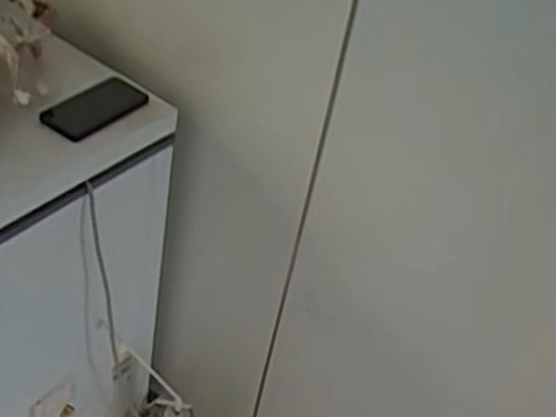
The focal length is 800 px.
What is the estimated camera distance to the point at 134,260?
1.431 m

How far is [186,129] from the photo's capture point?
4.980 ft

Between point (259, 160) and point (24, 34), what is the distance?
0.424 meters

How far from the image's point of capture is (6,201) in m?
1.161

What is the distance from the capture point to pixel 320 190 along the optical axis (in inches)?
50.04

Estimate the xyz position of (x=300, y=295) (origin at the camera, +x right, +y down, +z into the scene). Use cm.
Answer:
(3.9, 15.3, 140.0)

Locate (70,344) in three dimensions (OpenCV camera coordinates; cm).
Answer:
(-36.1, 23.7, 138.2)

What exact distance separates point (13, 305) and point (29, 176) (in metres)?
0.316

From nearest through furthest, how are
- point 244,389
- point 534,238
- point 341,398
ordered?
point 534,238
point 341,398
point 244,389

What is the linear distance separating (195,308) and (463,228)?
738mm

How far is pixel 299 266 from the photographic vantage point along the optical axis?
4.516 feet

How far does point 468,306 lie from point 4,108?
28.06 inches

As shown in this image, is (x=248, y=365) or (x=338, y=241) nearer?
(x=338, y=241)

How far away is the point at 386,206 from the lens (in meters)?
1.159

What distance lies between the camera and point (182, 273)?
1.631m

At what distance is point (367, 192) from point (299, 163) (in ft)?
0.470

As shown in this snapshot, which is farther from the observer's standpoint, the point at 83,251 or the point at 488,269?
the point at 83,251

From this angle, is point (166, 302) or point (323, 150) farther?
point (166, 302)

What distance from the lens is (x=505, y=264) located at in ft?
3.329

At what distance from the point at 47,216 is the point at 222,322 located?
0.509m

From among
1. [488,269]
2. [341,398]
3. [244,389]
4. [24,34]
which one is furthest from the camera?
[244,389]

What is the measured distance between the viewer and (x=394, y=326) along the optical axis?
1.289 m

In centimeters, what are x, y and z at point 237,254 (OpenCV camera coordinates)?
(-7.6, 8.5, 149.6)
